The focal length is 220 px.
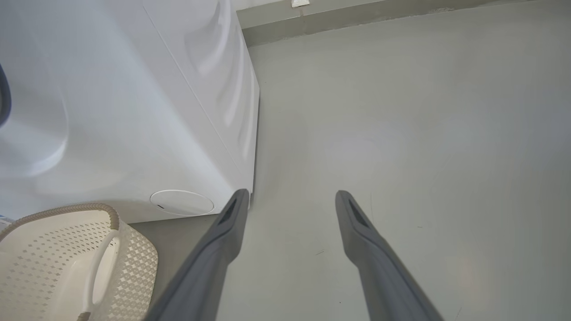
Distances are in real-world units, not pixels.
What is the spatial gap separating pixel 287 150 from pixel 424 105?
0.34 m

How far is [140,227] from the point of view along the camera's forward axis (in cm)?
45.3

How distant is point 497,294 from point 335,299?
219mm

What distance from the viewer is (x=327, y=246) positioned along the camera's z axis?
366 mm

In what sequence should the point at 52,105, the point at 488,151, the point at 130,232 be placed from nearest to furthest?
1. the point at 52,105
2. the point at 130,232
3. the point at 488,151

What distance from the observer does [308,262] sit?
14.04 inches

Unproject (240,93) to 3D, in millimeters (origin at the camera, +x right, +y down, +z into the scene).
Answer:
(-98, -133, 447)

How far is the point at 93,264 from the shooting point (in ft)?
0.86

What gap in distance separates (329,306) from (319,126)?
1.210 ft

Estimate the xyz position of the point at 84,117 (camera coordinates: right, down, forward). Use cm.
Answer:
(-21.5, -4.3, 22.0)

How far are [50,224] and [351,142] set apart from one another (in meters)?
0.61

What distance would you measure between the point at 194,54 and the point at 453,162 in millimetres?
476

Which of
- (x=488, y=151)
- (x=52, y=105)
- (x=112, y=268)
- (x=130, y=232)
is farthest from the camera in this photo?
(x=488, y=151)

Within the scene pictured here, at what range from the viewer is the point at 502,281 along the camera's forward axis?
0.29 meters

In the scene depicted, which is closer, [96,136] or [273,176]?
[96,136]

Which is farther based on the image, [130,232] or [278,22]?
[278,22]

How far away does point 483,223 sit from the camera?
338 millimetres

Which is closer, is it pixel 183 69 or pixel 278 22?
pixel 183 69

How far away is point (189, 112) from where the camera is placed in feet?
0.81

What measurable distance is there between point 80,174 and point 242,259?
0.915 feet

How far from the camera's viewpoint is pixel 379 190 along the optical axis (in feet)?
1.34

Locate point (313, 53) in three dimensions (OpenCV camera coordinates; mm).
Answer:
(88, -362, 746)

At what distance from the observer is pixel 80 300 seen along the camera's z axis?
0.40m
